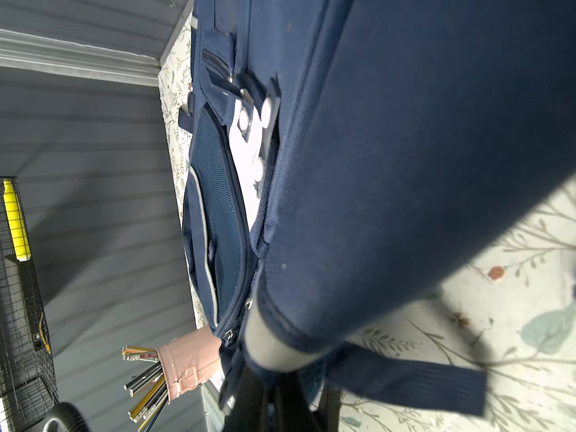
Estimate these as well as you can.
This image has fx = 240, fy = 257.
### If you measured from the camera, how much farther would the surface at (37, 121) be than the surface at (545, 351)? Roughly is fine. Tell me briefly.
12 inches, approximately.

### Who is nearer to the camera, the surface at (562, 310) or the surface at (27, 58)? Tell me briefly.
Should be the surface at (562, 310).

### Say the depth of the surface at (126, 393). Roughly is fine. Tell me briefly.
22 inches or so.

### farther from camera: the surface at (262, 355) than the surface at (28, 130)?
no

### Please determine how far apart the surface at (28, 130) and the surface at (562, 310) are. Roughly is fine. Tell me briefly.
approx 29 inches

